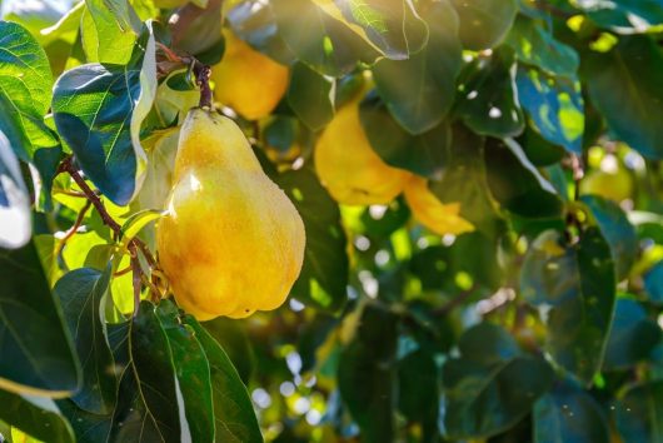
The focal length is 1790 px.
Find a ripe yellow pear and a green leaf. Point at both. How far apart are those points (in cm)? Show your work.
Ripe yellow pear: pixel (227, 224), depth ≈ 86.5 cm
Green leaf: pixel (108, 119), depth ≈ 87.3 cm
Difference in the image plane ≈ 7.8 cm
Depth difference = 87.3 - 86.5 = 0.8 cm
Distance = √(difference in the image plane² + depth difference²) = √(7.8² + 0.8²) = 7.8 cm
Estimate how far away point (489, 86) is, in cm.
121.1
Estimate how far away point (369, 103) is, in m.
1.231
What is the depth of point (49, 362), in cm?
72.2
